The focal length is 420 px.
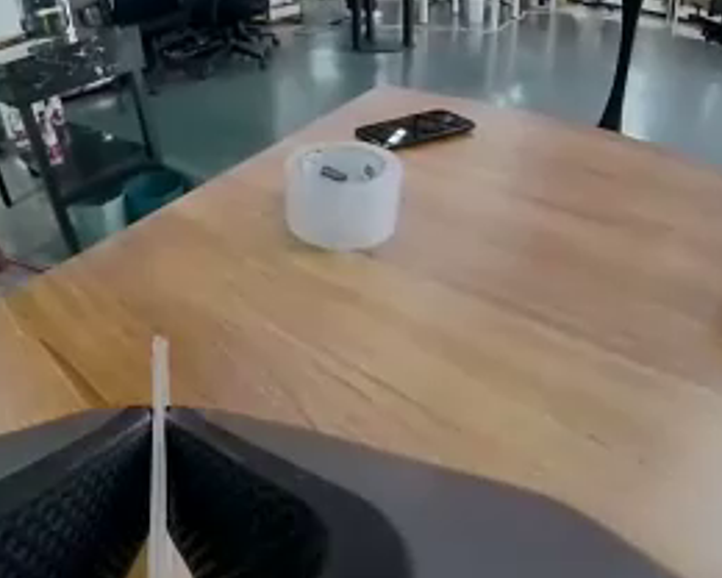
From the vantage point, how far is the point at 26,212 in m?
1.591

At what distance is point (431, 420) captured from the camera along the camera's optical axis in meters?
0.278

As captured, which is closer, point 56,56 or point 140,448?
point 140,448

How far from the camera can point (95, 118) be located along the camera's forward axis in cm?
178.5

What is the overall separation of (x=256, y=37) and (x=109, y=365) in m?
3.139

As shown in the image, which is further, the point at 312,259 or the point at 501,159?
the point at 501,159

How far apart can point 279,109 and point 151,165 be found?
0.776 metres

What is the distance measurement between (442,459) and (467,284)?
0.156 metres

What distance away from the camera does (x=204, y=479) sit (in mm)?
89

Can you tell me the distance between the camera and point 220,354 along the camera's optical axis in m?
0.291

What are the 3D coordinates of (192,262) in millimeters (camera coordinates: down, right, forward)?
(-21, -147, 361)

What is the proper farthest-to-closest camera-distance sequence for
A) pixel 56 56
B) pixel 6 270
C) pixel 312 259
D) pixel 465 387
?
pixel 6 270, pixel 56 56, pixel 312 259, pixel 465 387

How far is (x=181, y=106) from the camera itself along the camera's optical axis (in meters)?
1.947

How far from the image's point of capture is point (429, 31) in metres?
3.478

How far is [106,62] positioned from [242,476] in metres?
1.446

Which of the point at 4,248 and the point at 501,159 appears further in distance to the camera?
the point at 4,248

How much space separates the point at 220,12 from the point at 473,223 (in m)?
2.802

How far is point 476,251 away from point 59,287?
379 mm

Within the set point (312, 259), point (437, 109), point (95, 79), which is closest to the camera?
point (312, 259)

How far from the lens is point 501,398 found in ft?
0.968

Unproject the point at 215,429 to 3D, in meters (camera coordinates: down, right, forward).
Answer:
(0.034, -0.031, 0.094)

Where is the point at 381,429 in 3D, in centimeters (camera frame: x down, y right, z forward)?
(8.3, 1.5, 26.9)

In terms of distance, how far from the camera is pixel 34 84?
866 millimetres
